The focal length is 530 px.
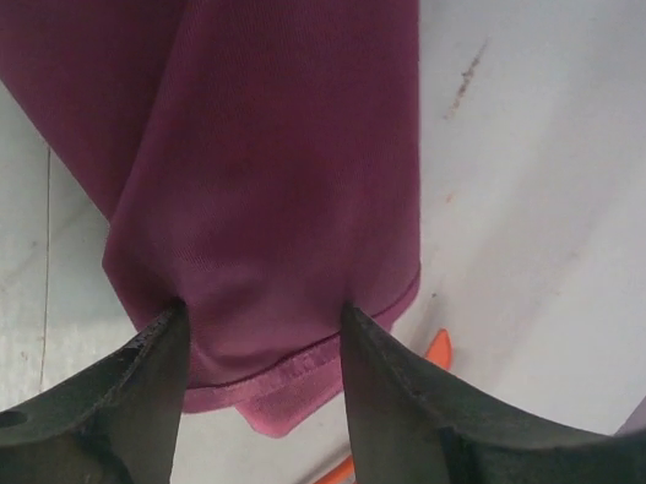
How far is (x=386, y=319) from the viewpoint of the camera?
16.8 centimetres

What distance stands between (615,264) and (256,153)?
0.745ft

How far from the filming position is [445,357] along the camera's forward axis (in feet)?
0.708

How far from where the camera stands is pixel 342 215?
0.138m

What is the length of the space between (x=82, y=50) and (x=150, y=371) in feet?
0.208

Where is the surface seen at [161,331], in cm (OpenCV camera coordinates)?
(-3.7, 2.1, 11.8)

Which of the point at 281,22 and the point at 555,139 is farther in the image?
the point at 555,139

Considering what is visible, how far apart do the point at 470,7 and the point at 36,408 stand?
145mm

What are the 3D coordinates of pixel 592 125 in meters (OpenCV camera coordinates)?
(0.100, -0.043, 0.208)

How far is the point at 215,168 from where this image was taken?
118mm

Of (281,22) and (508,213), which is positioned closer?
(281,22)

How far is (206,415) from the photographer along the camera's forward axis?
0.602 feet

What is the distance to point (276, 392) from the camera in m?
0.158

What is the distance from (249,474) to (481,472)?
0.185m

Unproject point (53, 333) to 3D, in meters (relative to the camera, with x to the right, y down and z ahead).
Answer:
(-0.073, 0.025, 0.136)

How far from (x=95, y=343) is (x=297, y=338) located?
0.190ft

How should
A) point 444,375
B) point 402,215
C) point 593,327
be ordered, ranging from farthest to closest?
point 593,327 > point 402,215 > point 444,375

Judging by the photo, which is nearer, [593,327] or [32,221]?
[32,221]

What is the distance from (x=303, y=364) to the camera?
0.505 ft

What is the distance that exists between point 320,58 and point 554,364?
0.831ft

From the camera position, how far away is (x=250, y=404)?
16.0 cm

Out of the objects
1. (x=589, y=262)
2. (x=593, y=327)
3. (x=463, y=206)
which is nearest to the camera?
(x=463, y=206)

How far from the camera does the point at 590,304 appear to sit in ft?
0.943
